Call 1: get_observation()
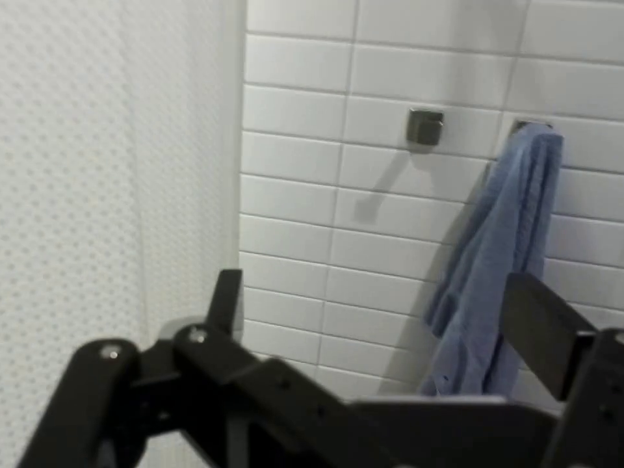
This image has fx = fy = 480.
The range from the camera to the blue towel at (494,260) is 31.7 in.
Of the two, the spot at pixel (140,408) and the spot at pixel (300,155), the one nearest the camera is the spot at pixel (140,408).
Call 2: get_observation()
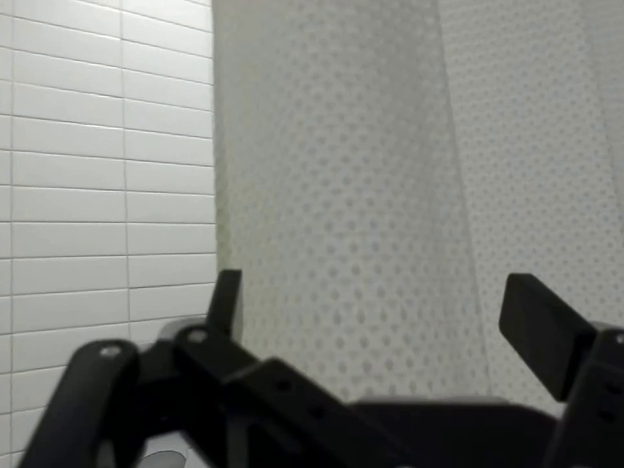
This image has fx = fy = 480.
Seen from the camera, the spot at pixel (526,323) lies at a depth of 5.8 in.
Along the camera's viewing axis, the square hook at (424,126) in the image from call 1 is 33.3 in out.
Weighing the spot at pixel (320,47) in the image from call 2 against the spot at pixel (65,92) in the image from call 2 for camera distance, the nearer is the spot at pixel (320,47) in the image from call 2.
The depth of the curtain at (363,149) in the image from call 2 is 8.5 in.
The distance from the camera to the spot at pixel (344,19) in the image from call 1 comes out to 32.2 in.
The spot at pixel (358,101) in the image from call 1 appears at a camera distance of 33.9 in.
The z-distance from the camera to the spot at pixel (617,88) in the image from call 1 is 30.7 in.
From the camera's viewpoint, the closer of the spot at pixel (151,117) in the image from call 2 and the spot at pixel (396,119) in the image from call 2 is the spot at pixel (396,119) in the image from call 2.
